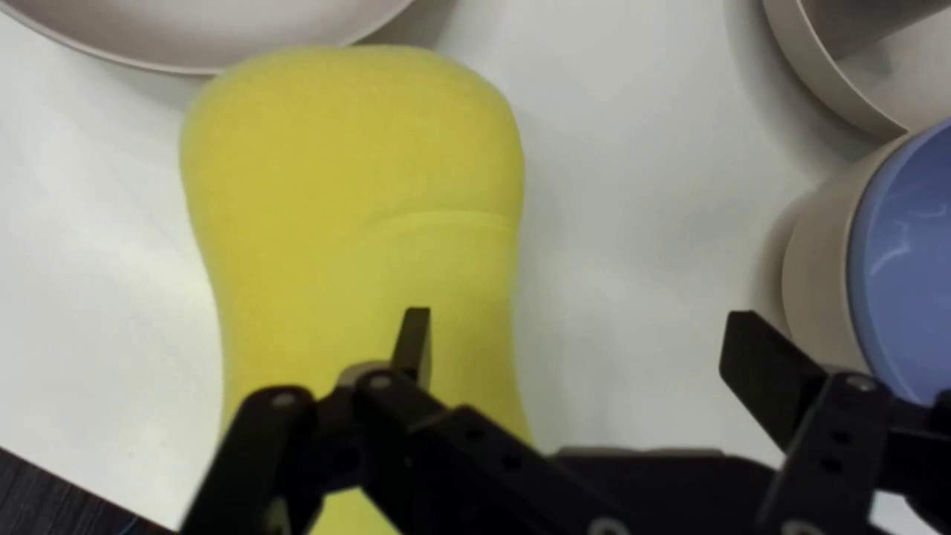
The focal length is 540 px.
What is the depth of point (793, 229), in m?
0.305
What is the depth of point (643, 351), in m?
0.284
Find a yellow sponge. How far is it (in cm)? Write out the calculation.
Location: (351, 147)
Opposite edges: (200, 246), (516, 240)
Apparent size = sqrt((516 - 200)**2 + (246 - 240)**2) = 316 px
Physical size ~ 11.0 cm
Distance = focal length * physical size / apparent size = 540 * 11.0 / 316 = 18.8 cm
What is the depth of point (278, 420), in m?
0.101
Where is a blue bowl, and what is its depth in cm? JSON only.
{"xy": [900, 238], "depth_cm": 26.7}
